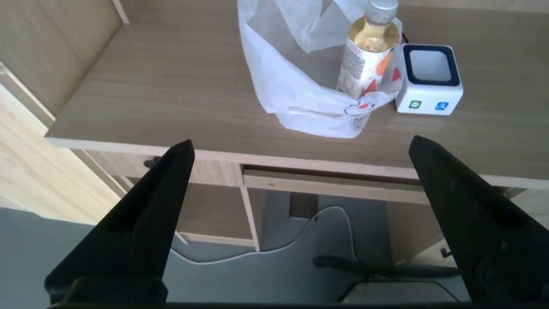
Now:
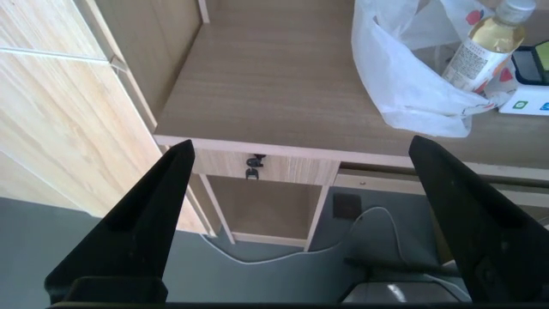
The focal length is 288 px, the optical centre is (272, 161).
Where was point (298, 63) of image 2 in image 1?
[208, 64]
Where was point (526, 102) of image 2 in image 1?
[420, 102]
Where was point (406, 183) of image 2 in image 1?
[309, 184]
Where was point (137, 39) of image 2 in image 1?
[19, 41]
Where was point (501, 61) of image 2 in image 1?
[379, 60]
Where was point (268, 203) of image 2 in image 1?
[219, 204]
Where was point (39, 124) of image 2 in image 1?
out of view
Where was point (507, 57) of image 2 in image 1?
[385, 56]
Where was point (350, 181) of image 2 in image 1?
[260, 182]
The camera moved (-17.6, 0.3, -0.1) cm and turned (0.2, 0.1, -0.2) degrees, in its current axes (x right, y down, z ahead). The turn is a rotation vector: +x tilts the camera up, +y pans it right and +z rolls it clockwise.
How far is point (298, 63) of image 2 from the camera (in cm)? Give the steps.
Match in image 1: (208, 64)
Lens distortion: small
Without the rotation = (208, 64) rotated by (-0.2, -0.1, 0.2) degrees = (208, 65)
Disparity in x = 208 − 298 = -90 px
Pixels from centre = 208 − 272 = -64 px
Depth = (focal length × move right − pixels from centre × move ahead) / disparity = (288 × (-17.6) − (-64) × (-0.1)) / (-90) = (-5068.8 − 6.4) / (-90) = -5075.2 / (-90) = 56.4 cm
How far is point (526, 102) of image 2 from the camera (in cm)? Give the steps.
Match in image 1: (420, 102)
Lens distortion: small
Without the rotation = (420, 102) rotated by (-0.2, -0.1, 0.2) degrees = (419, 104)
Disparity in x = 419 − 526 = -107 px
Pixels from centre = 419 − 272 = 147 px
Depth = (focal length × move right − pixels from centre × move ahead) / disparity = (288 × (-17.6) − 147 × (-0.1)) / (-107) = (-5068.8 − (-14.7)) / (-107) = -5054.1 / (-107) = 47.2 cm
